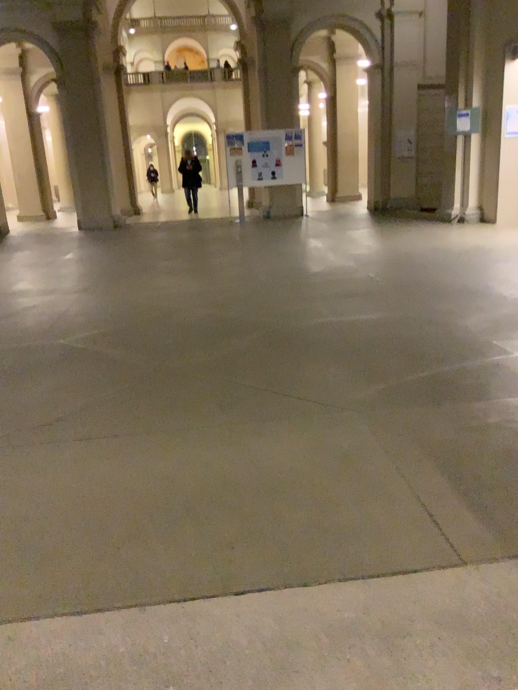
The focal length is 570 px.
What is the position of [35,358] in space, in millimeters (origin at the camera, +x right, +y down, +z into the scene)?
(-1349, 128, 3463)

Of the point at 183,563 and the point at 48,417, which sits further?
the point at 48,417

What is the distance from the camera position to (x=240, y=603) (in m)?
1.39

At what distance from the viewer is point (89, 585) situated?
1.49 metres

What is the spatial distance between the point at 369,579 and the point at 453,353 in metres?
1.94

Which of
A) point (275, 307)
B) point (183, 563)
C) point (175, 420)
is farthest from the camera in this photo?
point (275, 307)

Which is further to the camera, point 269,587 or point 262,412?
point 262,412

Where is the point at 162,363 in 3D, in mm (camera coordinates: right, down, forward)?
(-543, 150, 3234)

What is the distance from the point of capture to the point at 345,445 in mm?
2178

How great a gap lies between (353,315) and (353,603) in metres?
2.84

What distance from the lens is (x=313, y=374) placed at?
294cm

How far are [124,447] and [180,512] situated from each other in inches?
21.7

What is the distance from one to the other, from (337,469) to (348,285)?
3.16 metres

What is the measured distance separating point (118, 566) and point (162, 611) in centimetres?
23

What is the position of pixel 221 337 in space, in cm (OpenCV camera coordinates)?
(-24, 0, 369)

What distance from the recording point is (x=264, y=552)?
62.0 inches

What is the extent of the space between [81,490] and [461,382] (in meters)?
1.77

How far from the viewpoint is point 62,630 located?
1.34 m

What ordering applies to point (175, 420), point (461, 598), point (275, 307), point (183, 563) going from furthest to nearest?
1. point (275, 307)
2. point (175, 420)
3. point (183, 563)
4. point (461, 598)

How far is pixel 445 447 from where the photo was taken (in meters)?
2.10

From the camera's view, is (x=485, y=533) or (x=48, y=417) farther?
(x=48, y=417)

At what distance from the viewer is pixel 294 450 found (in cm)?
216

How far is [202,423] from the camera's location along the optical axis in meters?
2.44
